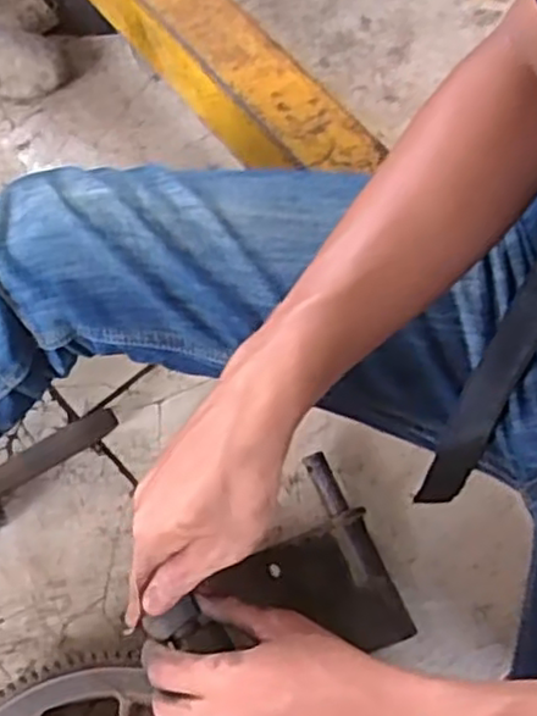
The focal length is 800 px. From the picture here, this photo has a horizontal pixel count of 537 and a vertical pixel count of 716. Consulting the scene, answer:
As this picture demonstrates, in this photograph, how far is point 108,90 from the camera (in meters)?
0.909

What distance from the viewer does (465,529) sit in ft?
2.337

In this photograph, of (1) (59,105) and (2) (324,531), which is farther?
(1) (59,105)

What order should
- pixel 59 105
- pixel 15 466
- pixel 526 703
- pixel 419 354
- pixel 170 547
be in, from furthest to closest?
pixel 59 105, pixel 15 466, pixel 419 354, pixel 170 547, pixel 526 703

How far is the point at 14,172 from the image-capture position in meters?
0.851

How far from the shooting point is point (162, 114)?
89.0 cm

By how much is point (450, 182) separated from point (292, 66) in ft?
1.201

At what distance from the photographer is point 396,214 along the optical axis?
390 millimetres

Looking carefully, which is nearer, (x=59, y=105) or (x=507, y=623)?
(x=507, y=623)

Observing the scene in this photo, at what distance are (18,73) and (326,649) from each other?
0.708 m

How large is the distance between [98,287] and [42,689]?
30.5 cm

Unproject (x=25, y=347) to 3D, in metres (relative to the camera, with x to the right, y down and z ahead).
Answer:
(-0.166, -0.008, 0.531)

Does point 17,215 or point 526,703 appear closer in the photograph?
point 526,703

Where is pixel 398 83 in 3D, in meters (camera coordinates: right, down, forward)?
(0.143, -0.307, 0.924)

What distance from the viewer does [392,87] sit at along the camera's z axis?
3.025 ft

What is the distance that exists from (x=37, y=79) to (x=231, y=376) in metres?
0.608

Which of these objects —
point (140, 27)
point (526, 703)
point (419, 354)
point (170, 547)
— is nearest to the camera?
point (526, 703)

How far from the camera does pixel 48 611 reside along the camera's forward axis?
0.650 metres

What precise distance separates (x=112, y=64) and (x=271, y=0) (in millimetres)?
209

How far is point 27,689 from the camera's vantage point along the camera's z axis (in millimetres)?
582

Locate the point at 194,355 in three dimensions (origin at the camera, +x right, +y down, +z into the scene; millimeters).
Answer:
(-49, -2, 525)

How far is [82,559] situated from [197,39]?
46.6 cm

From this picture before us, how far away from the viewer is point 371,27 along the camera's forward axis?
37.68 inches
